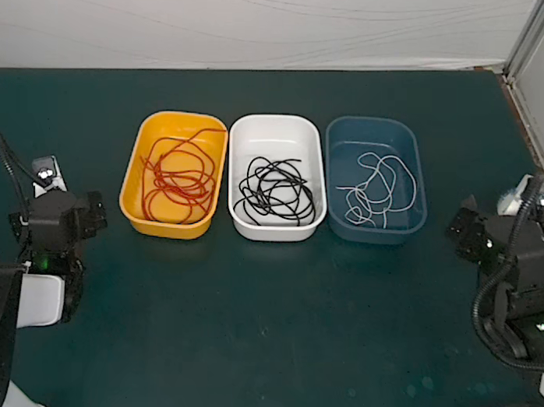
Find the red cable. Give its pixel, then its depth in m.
(181, 179), 1.056 m
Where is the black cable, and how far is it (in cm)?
(271, 187), 102.4 cm
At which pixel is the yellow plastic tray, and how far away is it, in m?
(171, 177), 1.016 m
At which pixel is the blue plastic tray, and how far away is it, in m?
(376, 173), 1.043 m
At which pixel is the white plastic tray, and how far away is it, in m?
(277, 162), 1.068 m
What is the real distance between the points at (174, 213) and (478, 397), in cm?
54.5
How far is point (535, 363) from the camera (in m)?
0.579
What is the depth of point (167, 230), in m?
0.975
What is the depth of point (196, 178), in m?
1.056
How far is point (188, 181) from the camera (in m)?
1.048
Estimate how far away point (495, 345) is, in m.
0.608
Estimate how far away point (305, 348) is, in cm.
86.6
